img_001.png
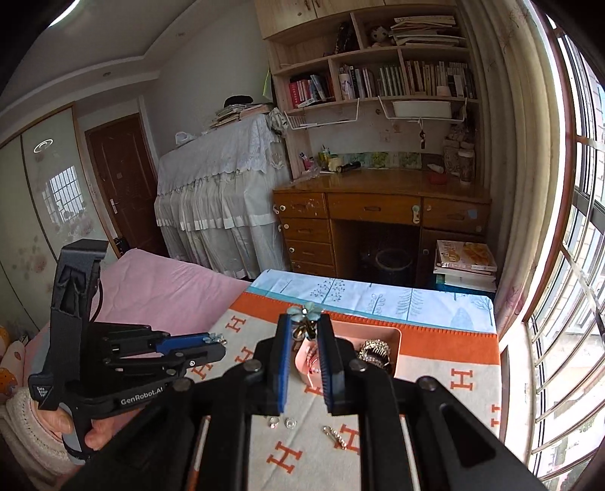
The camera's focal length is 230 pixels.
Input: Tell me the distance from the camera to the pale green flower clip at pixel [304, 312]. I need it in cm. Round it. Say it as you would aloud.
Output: thirteen centimetres
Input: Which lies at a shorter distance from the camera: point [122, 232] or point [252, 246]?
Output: point [252, 246]
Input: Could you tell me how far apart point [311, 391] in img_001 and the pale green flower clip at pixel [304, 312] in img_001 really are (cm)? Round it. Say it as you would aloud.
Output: thirty-two centimetres
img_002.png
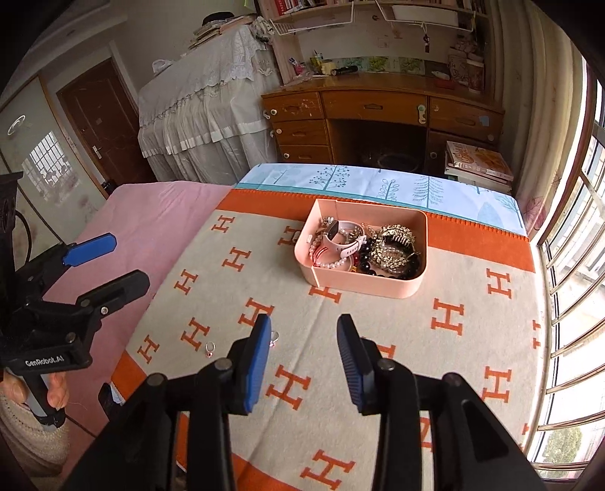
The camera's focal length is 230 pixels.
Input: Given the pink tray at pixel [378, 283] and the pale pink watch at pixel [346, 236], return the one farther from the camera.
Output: the pale pink watch
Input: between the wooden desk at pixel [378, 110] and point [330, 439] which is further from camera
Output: the wooden desk at pixel [378, 110]
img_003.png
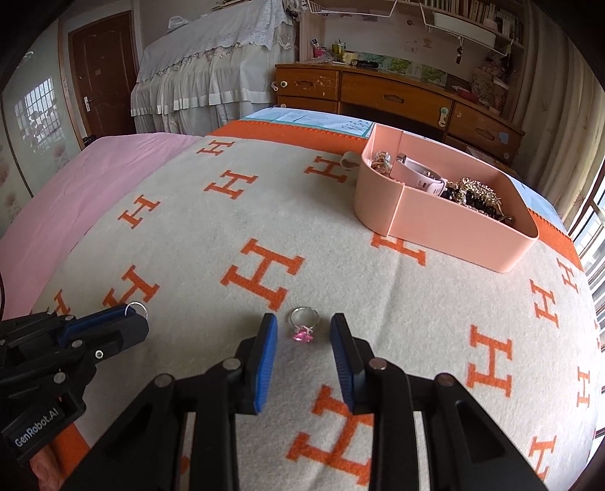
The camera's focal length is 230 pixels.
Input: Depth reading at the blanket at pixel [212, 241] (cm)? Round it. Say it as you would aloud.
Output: seventeen centimetres
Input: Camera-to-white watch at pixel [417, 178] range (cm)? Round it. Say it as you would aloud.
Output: seventeen centimetres
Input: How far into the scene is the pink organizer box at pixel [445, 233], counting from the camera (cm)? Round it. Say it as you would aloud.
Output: fifteen centimetres
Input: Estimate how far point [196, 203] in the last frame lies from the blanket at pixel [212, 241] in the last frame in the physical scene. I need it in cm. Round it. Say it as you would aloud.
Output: six centimetres
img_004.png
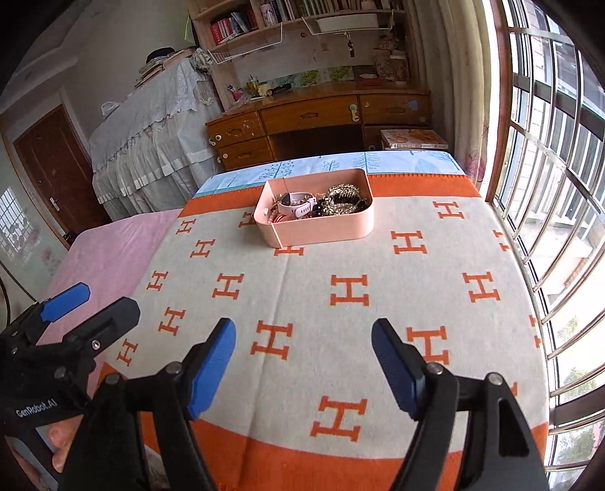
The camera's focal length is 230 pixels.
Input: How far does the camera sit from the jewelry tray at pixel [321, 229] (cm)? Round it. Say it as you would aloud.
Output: thirty-two centimetres
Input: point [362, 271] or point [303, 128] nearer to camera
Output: point [362, 271]
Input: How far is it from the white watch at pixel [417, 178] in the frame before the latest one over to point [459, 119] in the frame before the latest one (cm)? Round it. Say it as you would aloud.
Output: eighty-seven centimetres
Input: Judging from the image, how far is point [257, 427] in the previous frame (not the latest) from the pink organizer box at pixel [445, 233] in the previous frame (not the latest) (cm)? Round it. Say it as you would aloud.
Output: eighteen centimetres
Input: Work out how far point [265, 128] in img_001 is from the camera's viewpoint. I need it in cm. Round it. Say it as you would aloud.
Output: one hundred twenty-eight centimetres
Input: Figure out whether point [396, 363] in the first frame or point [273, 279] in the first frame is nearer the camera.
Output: point [396, 363] in the first frame
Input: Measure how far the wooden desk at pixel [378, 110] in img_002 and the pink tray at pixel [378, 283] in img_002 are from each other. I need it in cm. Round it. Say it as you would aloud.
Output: ninety-two centimetres
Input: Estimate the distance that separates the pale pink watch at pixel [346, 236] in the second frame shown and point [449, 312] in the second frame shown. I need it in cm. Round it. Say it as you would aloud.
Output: twenty centimetres
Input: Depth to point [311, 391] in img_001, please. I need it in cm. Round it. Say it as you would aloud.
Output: thirty-seven centimetres
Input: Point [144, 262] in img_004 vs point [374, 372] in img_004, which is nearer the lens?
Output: point [374, 372] in img_004
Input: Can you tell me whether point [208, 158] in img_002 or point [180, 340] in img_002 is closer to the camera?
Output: point [180, 340] in img_002
